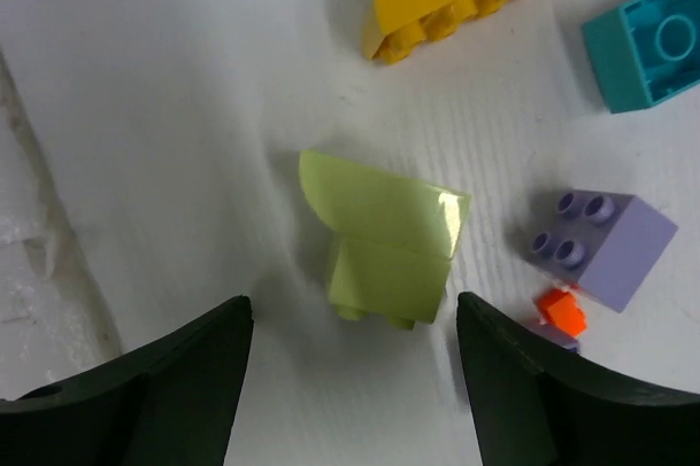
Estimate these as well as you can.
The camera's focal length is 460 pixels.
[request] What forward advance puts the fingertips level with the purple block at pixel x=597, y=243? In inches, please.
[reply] ~0.2 inches
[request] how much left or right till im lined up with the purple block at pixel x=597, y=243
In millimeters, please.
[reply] right 73 millimeters
